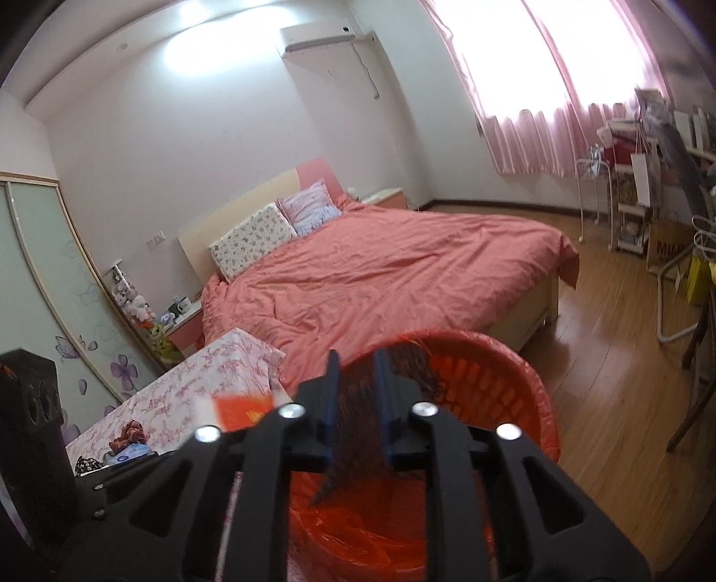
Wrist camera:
**Question:** What depth would a depth sensor at the camera report for the spot at pixel 318,134?
**Answer:** ~232 cm

**Question:** Straight-line distance, the spot at pixel 154,114 to the spot at pixel 349,517?
**Answer:** ~288 cm

**Question:** How far is the spot at pixel 428,290 from me, looking through this camera?
**Answer:** ~84 cm

**Question:** From where this photo was taken, how far away is the spot at pixel 349,517?
**Answer:** ~23 cm

**Question:** If you stretched a string from the spot at pixel 428,290 straight to the spot at pixel 297,230, how long would it be?
**Answer:** ~158 cm

**Question:** Depth reading at the spot at pixel 347,300?
**Answer:** ~102 cm

**Question:** Which one is closer to the lens, the spot at pixel 297,230 or the spot at pixel 453,347, in this image?
**Answer:** The spot at pixel 453,347

**Question:** what depth is the spot at pixel 154,114 at
**Answer:** ~155 cm

